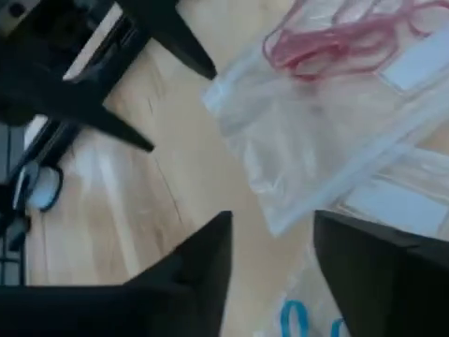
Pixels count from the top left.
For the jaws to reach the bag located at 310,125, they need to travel one inch to the right, zero inches up and four inches forward.
